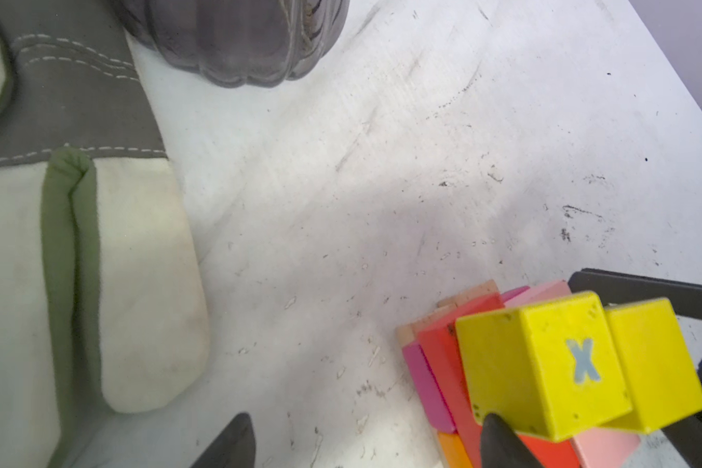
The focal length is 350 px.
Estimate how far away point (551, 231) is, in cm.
20.7
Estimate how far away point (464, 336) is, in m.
0.106
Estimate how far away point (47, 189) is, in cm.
10.8
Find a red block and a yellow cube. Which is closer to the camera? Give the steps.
Red block: at (437, 339), depth ≈ 11.2 cm
Yellow cube: at (538, 354), depth ≈ 8.4 cm
Depths: 8.4 < 11.2
Closer: yellow cube
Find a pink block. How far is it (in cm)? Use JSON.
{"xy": [437, 413], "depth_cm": 12.4}
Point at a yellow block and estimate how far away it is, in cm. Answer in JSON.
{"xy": [659, 372], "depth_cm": 9.8}
